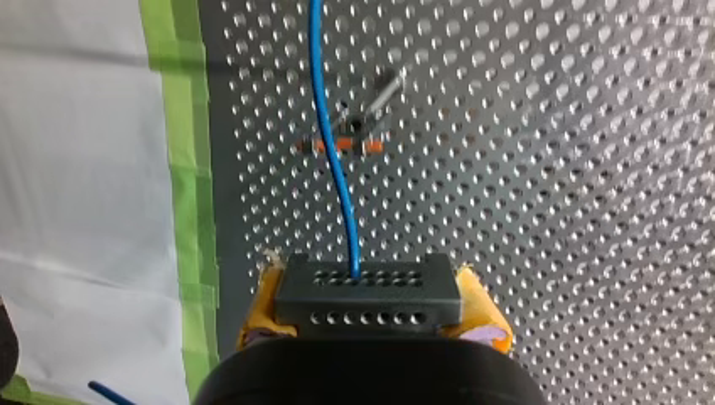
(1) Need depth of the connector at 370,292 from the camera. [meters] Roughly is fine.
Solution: 0.11
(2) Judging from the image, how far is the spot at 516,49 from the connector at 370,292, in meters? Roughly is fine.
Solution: 0.30
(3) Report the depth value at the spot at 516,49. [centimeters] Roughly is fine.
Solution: 35
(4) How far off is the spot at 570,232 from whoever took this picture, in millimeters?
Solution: 399
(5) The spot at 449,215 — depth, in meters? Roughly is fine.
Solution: 0.42
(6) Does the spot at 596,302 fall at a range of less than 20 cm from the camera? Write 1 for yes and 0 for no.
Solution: 0
